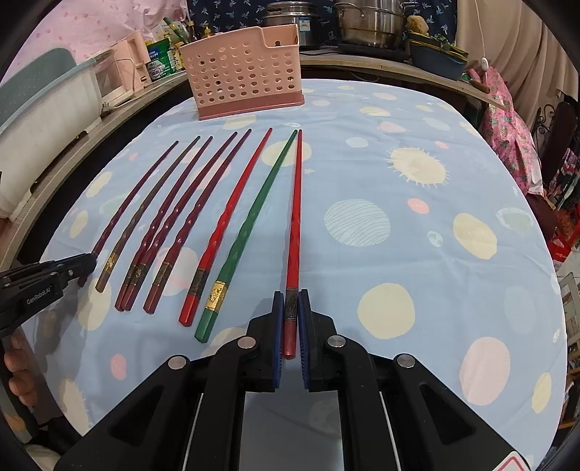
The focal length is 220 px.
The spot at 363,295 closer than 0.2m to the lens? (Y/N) Y
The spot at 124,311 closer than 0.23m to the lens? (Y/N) Y
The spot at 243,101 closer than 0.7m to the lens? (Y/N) Y
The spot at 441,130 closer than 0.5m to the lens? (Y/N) Y
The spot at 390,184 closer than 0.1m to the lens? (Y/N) N
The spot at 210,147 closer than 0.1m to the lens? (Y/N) N
